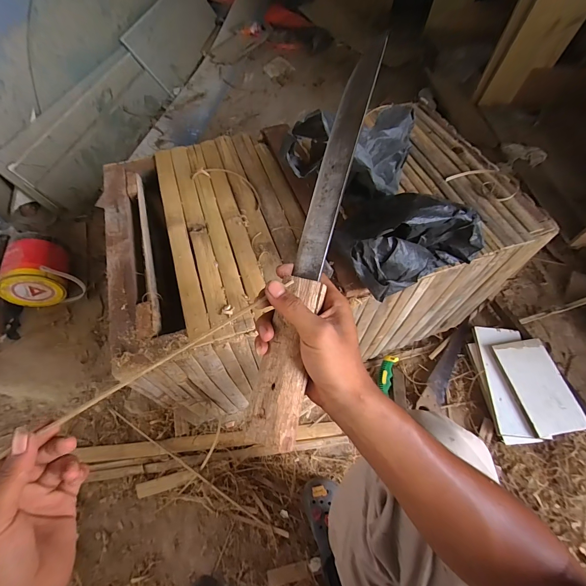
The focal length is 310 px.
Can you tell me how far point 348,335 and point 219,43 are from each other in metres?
2.250

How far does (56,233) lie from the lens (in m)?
1.091

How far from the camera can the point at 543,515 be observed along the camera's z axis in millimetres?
713

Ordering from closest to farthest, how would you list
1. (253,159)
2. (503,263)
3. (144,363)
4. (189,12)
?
(144,363) → (503,263) → (253,159) → (189,12)

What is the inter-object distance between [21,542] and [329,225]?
1.111 feet

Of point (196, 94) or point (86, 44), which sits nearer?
point (86, 44)

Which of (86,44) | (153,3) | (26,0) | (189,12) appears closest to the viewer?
(26,0)

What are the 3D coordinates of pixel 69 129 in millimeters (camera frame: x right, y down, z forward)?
(-818, -598, 1139)

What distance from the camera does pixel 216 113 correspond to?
1.504m

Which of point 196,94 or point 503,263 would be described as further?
point 196,94

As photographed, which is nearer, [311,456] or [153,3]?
[311,456]

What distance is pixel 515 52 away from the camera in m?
1.389

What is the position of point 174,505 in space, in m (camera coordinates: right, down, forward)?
(-0.273, 0.490, 0.717)

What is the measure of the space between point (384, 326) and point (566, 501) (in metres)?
0.607

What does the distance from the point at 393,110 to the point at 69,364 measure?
96.2 centimetres

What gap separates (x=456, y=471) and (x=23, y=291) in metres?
1.078

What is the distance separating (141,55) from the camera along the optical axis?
1494mm

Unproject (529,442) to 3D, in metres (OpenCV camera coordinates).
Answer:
(0.575, 0.363, 0.757)

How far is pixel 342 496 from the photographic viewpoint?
0.608 meters

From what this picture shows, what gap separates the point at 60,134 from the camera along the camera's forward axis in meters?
1.115

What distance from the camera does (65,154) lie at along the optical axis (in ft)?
3.624

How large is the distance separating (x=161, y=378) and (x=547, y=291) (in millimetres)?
1168

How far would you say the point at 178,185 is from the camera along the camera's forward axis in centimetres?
61.4
